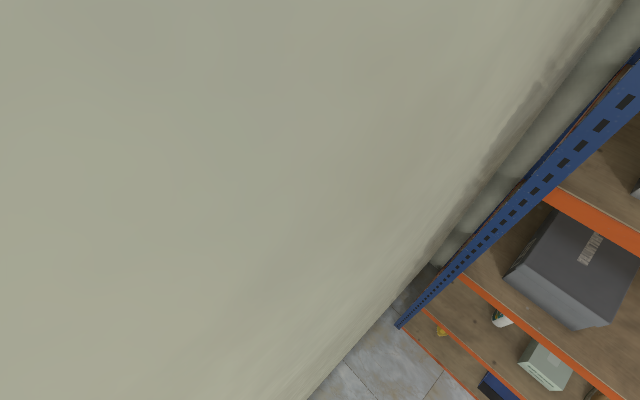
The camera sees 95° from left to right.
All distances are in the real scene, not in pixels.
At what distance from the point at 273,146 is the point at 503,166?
3.821ft

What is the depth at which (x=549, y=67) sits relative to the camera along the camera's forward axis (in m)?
0.437

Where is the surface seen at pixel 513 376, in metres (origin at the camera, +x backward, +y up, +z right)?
(-1.054, -0.636, 0.697)

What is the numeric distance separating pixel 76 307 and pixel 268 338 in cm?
18.4

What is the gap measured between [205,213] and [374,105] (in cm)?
8.4

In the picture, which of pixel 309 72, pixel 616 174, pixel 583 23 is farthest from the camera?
pixel 616 174

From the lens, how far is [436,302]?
1.203m

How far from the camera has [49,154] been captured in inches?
2.13

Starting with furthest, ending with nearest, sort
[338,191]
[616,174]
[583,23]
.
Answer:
[616,174]
[583,23]
[338,191]

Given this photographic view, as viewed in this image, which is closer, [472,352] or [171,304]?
[171,304]

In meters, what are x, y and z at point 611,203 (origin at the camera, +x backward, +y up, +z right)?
(-0.462, -0.006, 0.460)

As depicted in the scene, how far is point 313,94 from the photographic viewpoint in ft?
0.316

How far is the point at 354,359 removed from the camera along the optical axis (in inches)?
61.45

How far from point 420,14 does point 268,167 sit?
0.083 meters

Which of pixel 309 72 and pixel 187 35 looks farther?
pixel 309 72

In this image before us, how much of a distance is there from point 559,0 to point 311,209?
0.928ft

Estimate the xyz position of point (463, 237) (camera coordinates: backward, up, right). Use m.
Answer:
(-1.445, -0.185, 0.709)

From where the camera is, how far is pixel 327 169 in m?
0.135

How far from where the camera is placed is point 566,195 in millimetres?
481

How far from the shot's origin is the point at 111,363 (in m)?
0.108

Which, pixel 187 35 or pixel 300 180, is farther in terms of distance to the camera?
pixel 300 180

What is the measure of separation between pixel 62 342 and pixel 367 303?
0.638 metres

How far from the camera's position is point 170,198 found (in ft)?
0.264
